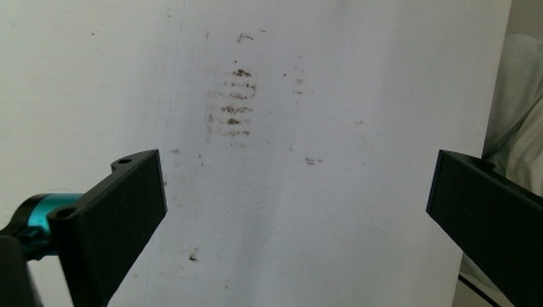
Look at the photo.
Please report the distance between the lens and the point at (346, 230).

Around 266 millimetres.

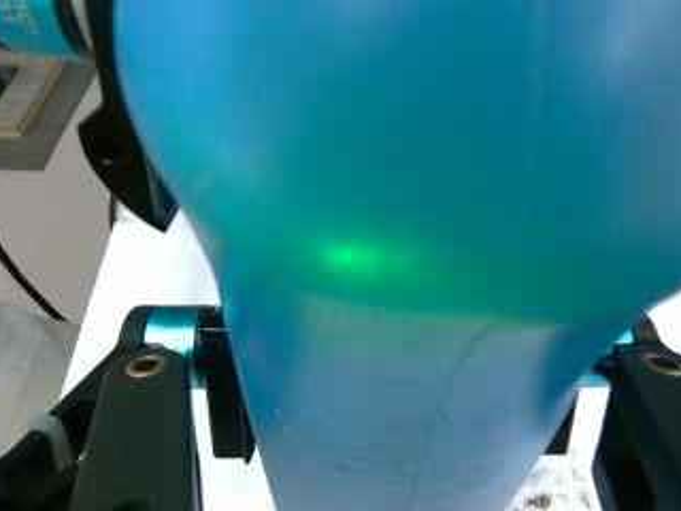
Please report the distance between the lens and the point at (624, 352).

Around 74 millimetres.

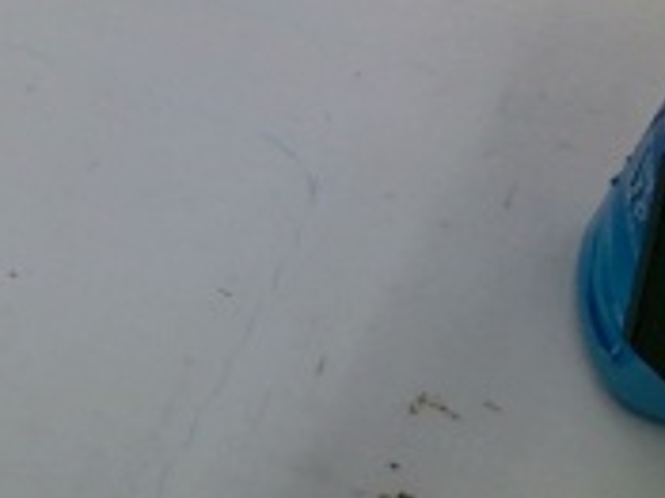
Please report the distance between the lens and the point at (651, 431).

Around 273 millimetres.

